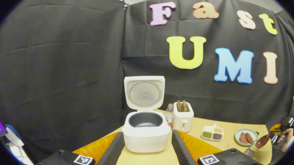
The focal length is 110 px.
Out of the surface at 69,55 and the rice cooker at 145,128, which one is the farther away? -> The surface at 69,55 is the farther one.
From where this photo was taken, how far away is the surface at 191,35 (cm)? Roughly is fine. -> Around 92 cm.
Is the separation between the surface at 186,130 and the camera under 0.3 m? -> no
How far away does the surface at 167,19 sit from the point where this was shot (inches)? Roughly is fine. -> The surface at 167,19 sits about 40 in away.
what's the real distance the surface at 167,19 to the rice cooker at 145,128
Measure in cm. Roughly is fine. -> It's about 119 cm.
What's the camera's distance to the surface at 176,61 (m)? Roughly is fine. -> I'd say 1.04 m.
